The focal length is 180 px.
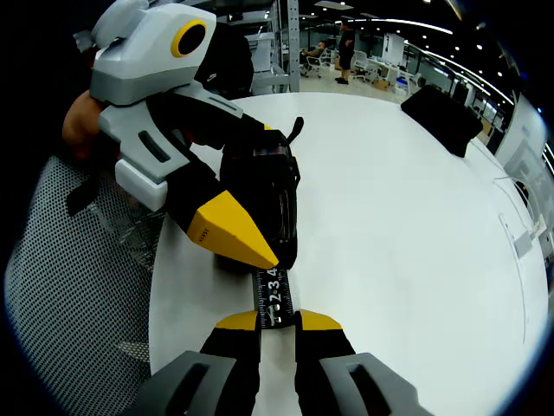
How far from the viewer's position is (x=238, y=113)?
148mm

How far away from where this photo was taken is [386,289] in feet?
0.426

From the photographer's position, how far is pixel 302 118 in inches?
11.41

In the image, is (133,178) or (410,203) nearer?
(133,178)

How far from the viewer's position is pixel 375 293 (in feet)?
0.425

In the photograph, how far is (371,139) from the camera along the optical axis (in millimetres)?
251

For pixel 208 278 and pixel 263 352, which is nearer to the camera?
pixel 263 352

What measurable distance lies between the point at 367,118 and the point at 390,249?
287 millimetres

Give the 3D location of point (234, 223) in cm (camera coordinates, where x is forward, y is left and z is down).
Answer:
(9.0, 2.2, 0.2)

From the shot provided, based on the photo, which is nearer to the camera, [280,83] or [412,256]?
[412,256]

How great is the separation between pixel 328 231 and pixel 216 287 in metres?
0.110

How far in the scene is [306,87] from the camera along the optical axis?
2.296 m

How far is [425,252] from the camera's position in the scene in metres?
0.144

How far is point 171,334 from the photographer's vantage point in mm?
114

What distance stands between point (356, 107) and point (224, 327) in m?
0.451

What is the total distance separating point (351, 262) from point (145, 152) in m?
0.169

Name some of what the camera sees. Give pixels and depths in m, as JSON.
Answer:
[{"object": "case", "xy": [264, 199], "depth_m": 0.106}]

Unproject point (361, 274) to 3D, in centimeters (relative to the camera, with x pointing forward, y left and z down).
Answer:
(14.0, -7.0, 4.6)
